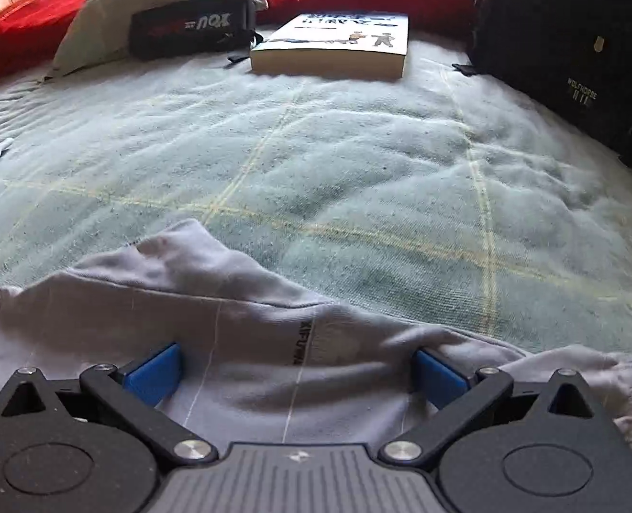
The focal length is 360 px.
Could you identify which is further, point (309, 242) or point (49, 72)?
point (49, 72)

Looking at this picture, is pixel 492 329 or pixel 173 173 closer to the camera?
pixel 492 329

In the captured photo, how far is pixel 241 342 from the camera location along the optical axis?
139 millimetres

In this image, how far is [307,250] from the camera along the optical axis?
0.18m

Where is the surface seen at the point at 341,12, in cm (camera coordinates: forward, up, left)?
(51.1, 42.2, -4.9)

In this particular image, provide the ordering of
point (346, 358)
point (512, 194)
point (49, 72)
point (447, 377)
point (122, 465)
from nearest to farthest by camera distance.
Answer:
point (122, 465)
point (447, 377)
point (346, 358)
point (512, 194)
point (49, 72)

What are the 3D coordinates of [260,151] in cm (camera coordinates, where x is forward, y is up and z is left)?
(24.6, 7.5, 3.9)

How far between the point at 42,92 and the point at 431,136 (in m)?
0.61

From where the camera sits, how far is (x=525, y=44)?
0.35 metres

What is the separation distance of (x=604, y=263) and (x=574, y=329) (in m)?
0.08

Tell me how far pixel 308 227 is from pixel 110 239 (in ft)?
0.39

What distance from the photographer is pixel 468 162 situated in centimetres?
24.4

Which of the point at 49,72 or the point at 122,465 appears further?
the point at 49,72

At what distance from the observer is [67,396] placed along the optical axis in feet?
0.22

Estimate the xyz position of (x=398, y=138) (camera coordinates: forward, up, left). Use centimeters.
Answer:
(25.8, 9.1, -6.4)

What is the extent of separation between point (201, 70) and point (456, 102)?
30.1 centimetres

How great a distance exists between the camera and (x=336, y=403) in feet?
0.41

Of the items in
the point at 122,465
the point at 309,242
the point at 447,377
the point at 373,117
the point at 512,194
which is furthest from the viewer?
the point at 373,117

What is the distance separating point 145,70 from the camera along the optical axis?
41.6 centimetres

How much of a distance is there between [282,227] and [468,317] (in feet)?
0.35

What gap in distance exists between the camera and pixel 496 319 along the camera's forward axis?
156mm

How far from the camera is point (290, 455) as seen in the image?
0.185 ft

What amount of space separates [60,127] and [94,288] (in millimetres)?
301
